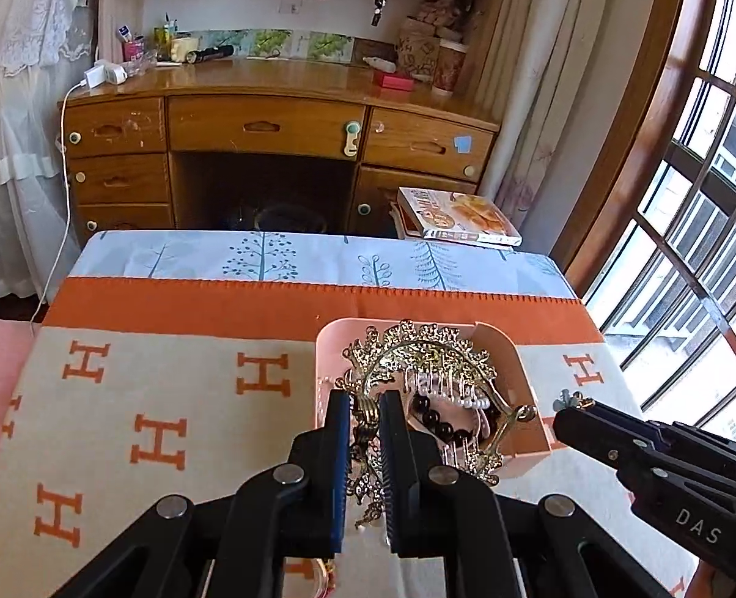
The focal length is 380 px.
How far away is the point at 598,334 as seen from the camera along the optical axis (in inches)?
17.02

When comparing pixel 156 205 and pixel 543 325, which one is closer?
pixel 543 325

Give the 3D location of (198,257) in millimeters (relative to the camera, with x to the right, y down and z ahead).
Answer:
(-195, -49, 402)

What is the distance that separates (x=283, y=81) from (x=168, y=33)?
592mm

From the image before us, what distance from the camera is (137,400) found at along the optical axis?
26.4 cm

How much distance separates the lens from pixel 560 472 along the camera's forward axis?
0.935ft

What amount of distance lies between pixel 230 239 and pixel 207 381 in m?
0.205

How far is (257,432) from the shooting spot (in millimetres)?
271

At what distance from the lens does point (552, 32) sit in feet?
2.146

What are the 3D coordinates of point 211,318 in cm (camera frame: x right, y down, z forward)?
(-15.1, 1.8, 34.2)

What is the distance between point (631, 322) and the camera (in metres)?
0.766

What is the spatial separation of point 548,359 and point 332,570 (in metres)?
0.310

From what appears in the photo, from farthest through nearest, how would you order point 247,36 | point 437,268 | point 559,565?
point 247,36, point 437,268, point 559,565

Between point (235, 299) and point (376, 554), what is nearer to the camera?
point (376, 554)

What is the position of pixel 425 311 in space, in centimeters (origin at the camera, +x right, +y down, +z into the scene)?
(6.1, 1.3, 40.2)

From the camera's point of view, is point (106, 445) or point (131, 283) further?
point (131, 283)

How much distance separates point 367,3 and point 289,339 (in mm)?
1258

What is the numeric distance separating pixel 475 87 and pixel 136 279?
1046 mm

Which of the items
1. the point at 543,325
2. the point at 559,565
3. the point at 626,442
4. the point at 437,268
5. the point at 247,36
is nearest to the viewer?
the point at 559,565

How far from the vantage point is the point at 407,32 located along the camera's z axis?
1032mm

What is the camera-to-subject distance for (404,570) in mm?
212

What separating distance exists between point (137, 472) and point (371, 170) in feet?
2.835

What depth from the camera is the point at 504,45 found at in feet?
2.596
